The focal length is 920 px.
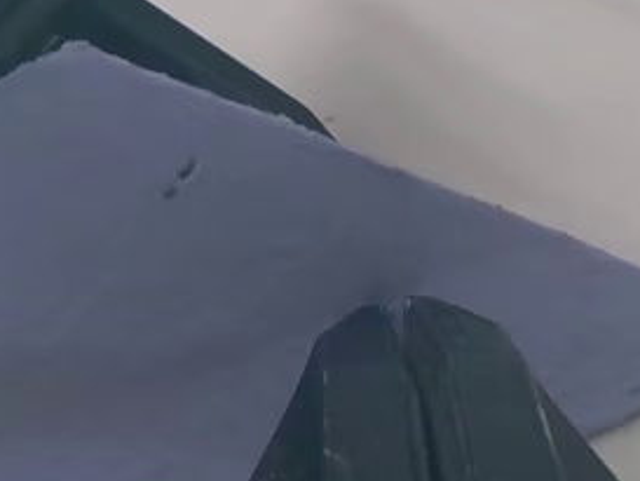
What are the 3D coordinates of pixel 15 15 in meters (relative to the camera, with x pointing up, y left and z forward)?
(0.027, 0.037, 0.112)

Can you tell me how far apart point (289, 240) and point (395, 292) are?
0.045 feet

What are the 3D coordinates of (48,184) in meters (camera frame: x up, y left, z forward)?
(0.005, 0.024, 0.082)

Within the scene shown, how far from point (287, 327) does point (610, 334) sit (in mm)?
40

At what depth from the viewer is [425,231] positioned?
0.316 ft

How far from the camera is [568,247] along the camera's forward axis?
0.105 m

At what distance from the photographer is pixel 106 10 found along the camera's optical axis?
4.95 inches

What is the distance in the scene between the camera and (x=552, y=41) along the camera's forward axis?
0.544ft

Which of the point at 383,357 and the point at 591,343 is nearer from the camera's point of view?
the point at 383,357

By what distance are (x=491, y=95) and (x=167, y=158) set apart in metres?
0.091

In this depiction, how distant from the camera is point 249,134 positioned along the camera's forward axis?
0.082 meters

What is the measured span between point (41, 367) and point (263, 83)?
5.3 centimetres

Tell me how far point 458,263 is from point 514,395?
27 millimetres

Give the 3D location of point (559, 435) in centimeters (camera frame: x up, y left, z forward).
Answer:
(-1.5, -1.9, 7.1)

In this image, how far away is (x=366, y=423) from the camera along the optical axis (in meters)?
0.070

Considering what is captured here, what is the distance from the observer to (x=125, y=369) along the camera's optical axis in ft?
0.323

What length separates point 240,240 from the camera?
8.8 centimetres

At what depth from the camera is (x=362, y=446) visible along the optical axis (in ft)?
0.223

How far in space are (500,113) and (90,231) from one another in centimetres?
9.2

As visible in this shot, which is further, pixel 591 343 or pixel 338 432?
pixel 591 343
